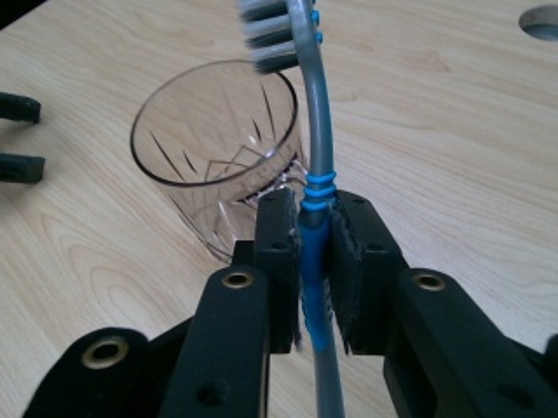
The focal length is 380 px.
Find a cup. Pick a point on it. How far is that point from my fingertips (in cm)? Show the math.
Where the fingertips would meet: at (310, 230), depth ≈ 11.2 cm
Cup: at (217, 152), depth ≈ 22.4 cm
Ahead = object depth - fingertip depth = 22.4 - 11.2 = 11.2 cm
Right of the fingertips ≈ -4.6 cm
Down from the fingertips ≈ -4.0 cm
Total distance = √(ahead² + right² + down²) = √(11.2² + (-4.6)² + (-4.0)²) = 12.8 cm
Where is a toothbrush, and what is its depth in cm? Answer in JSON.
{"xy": [285, 39], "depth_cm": 8.8}
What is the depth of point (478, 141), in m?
0.258
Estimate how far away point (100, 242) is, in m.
0.268
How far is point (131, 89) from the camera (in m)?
0.359
